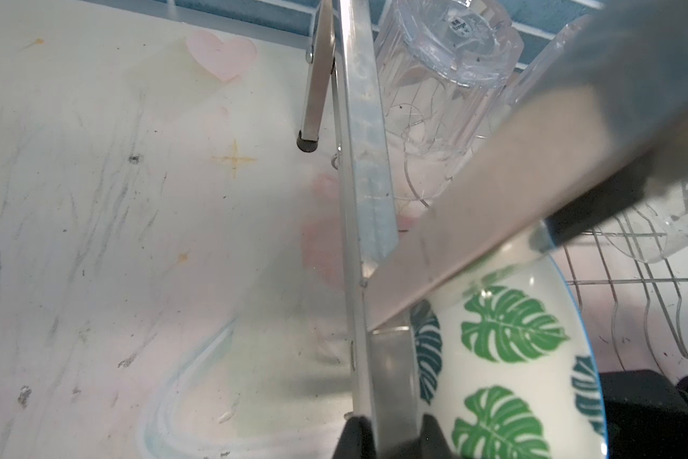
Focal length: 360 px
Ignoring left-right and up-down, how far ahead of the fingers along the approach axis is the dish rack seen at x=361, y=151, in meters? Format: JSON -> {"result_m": 0.032}
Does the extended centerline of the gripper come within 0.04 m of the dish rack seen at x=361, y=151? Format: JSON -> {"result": false}
